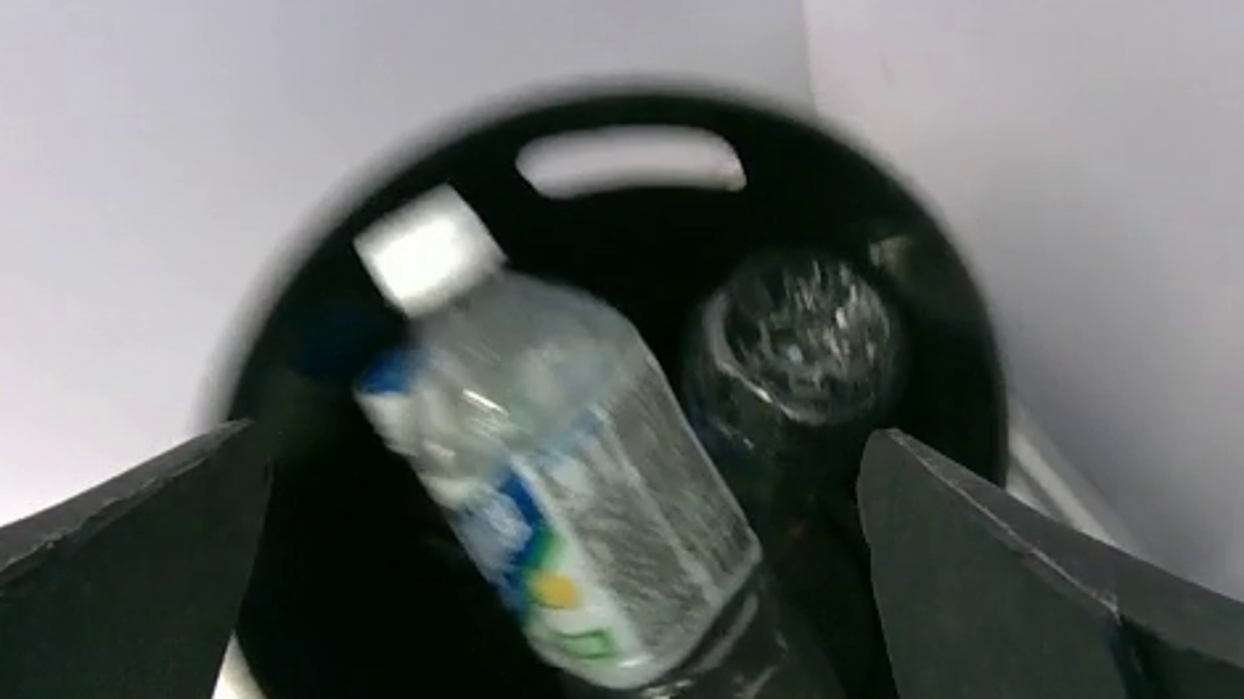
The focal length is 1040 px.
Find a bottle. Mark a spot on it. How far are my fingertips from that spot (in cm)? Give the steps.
Where the fingertips would meet: at (556, 454), depth ~ 14.9 cm
Bottle: at (530, 409), depth ~ 25.7 cm
Forward = object depth - fingertip depth = 25.7 - 14.9 = 10.8 cm
Right of the fingertips ~ -1.1 cm
Down from the fingertips ~ 0.3 cm
Straight-line distance = sqrt(forward**2 + right**2 + down**2) = sqrt(10.8**2 + (-1.1)**2 + 0.3**2) = 10.9 cm
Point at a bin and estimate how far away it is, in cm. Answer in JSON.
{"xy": [382, 652], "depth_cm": 27.6}
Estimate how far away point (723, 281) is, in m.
0.323
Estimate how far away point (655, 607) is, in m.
0.270
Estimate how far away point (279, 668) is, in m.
0.241
